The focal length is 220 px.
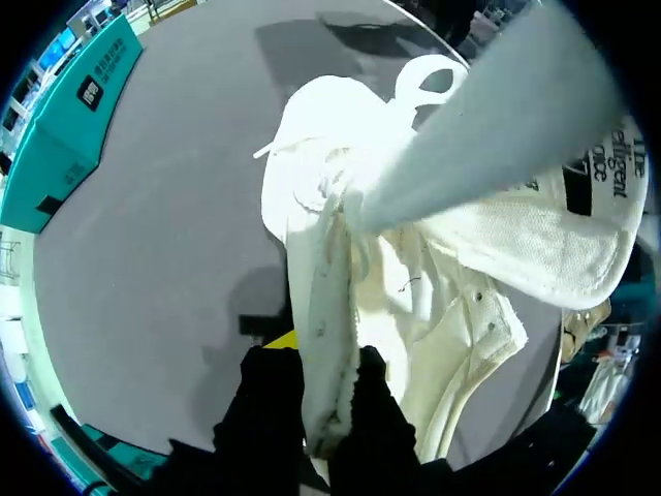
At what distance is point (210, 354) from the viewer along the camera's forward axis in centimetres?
15.0

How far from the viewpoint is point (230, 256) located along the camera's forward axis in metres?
0.162

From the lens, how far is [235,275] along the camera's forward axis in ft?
0.527

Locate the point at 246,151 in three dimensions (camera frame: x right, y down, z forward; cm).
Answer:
(-6.9, -8.6, 17.4)

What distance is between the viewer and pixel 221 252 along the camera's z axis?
0.162m

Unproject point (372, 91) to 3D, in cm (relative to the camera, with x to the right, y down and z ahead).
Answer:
(5.4, -17.1, 19.2)

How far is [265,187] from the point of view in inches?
6.57

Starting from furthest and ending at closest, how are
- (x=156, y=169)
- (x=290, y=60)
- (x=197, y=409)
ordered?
1. (x=290, y=60)
2. (x=156, y=169)
3. (x=197, y=409)

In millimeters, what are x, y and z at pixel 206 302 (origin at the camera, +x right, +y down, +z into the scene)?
(-95, 45, 156)

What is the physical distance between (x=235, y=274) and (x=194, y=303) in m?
0.046

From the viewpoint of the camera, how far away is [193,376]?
14.6cm

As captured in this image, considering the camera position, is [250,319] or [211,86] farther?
[211,86]

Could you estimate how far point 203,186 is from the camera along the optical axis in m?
0.168

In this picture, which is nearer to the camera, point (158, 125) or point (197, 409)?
point (197, 409)

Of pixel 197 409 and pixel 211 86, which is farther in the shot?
pixel 211 86

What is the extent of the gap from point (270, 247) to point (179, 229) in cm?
8.7

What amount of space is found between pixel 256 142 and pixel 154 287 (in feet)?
0.535

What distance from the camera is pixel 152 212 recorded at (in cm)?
16.1

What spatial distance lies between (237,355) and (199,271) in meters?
0.076

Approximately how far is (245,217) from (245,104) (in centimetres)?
12.5

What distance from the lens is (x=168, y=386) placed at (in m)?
0.141

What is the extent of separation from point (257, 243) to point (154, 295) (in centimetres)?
11.4

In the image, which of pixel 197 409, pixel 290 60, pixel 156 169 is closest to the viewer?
pixel 197 409
